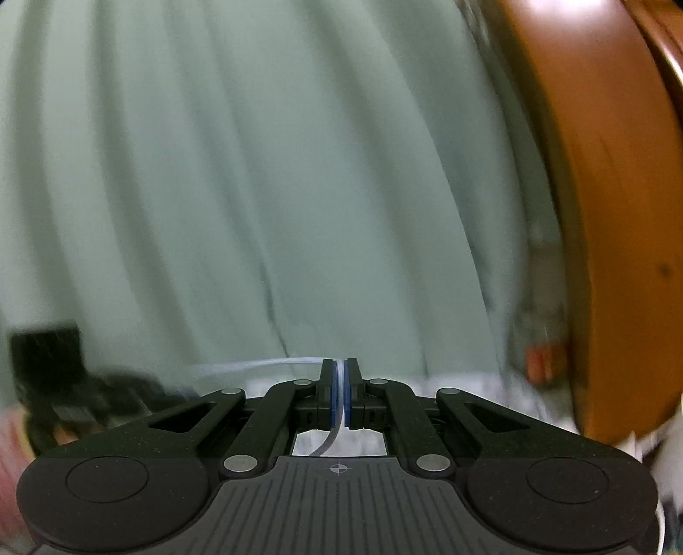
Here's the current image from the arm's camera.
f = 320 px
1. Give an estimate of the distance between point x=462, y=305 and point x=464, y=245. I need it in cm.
Roughly 8.2 cm.
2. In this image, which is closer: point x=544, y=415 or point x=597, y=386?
That would be point x=597, y=386.
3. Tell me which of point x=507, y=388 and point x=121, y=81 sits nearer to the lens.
That's point x=507, y=388.
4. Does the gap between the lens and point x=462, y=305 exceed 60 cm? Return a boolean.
false
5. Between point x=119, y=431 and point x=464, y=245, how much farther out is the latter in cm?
Roughly 31.0 cm farther from the camera.
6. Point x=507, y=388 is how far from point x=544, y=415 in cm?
It comes to 8.1 cm.
